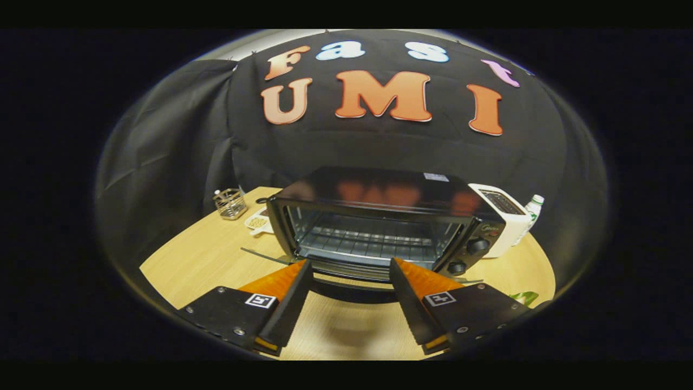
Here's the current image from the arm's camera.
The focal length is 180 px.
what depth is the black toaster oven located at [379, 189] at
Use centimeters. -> 30.9 centimeters from the camera.
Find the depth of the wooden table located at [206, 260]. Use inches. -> Around 15.0 inches.
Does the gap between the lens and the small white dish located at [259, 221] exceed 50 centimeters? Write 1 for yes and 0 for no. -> 1
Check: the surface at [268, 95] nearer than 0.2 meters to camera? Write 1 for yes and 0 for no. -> 0
